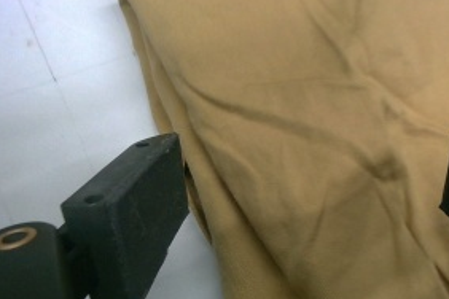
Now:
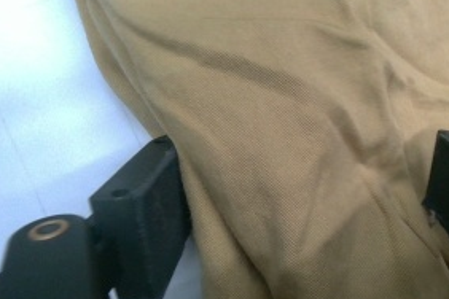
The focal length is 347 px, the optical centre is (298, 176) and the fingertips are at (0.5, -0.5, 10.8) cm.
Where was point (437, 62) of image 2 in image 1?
[421, 101]
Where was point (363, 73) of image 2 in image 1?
[361, 111]
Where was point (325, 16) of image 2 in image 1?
[331, 72]
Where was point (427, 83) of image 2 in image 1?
[415, 115]
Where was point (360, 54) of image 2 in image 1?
[358, 96]
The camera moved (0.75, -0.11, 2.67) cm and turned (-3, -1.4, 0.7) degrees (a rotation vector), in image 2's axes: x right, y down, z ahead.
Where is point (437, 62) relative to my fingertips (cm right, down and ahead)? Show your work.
In image 1: (421, 101)
Lens distortion: small
Without the rotation = (421, 101) rotated by (3, 1.4, -0.7) degrees = (431, 79)
Shift in y = 79 − 62 = 17 px
Pixels from centre = 79 − 176 = -97 px
Depth = (focal length × move down − pixels from centre × move ahead) / shift = (347 × (-0.11) − (-97) × 2.67) / 17 = (-38.17 − (-258.99)) / 17 = 220.82 / 17 = 13.0 cm
Right of the camera = (x − centre x) × depth / focal length = (437 − 298) × 13.0 / 347 = 5.2 cm
Down from the camera = (y − centre y) × depth / focal length = (62 − 176) × 13.0 / 347 = -4.3 cm
From the fingertips = (right, down, depth) − fingertips = (5.2, -4.3, 13.0) − (0.5, -0.5, 10.8) = (4.7, -3.8, 2.2) cm
Would the fingertips close on that exact spot? no
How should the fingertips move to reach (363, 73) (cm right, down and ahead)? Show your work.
In image 1: (361, 111)
Lens distortion: small
Without the rotation = (361, 111) rotated by (3, 1.4, -0.7) degrees = (370, 91)
Shift in y = 91 − 73 = 18 px
Pixels from centre = 91 − 176 = -85 px
Depth = (focal length × move down − pixels from centre × move ahead) / shift = (347 × (-0.11) − (-85) × 2.67) / 18 = (-38.17 − (-226.95)) / 18 = 188.78 / 18 = 10.5 cm
Right of the camera = (x − centre x) × depth / focal length = (363 − 298) × 10.5 / 347 = 2.0 cm
Down from the camera = (y − centre y) × depth / focal length = (73 − 176) × 10.5 / 347 = -3.1 cm
From the fingertips = (right, down, depth) − fingertips = (2.0, -3.1, 10.5) − (0.5, -0.5, 10.8) = (1.5, -2.6, -0.3) cm
Would the fingertips close on that exact spot? no
